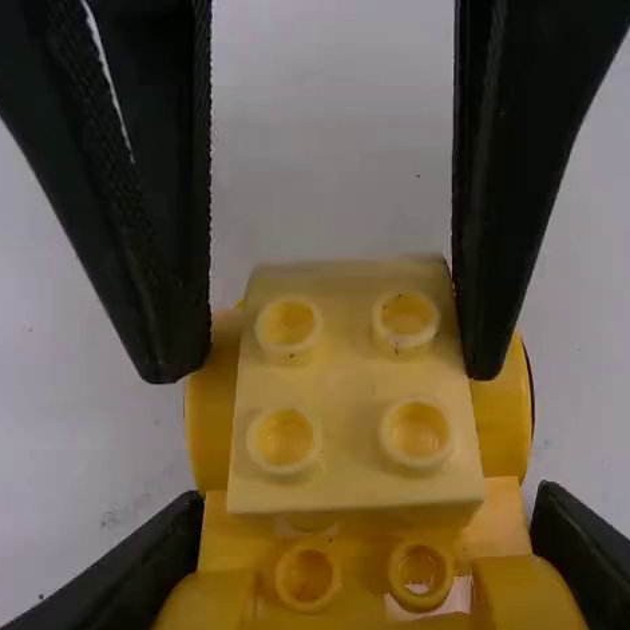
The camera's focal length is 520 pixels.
the yellow Lego block at <353, 415> breadth: 3.3 centimetres
